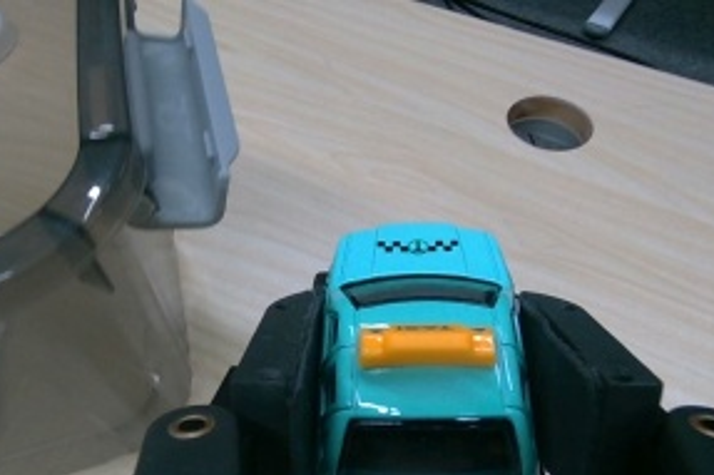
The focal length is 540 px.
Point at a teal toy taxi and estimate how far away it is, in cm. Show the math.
Pixel: (429, 471)
Edges: (322, 404), (528, 404)
Span in the image = 528 − 322 = 206 px
Real span ≈ 3.1 cm
Depth = focal length × real span / span in the image = 540 × 3.1 / 206 = 8.1 cm
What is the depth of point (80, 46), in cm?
13.2
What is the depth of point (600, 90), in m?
0.33
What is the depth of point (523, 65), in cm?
34.8
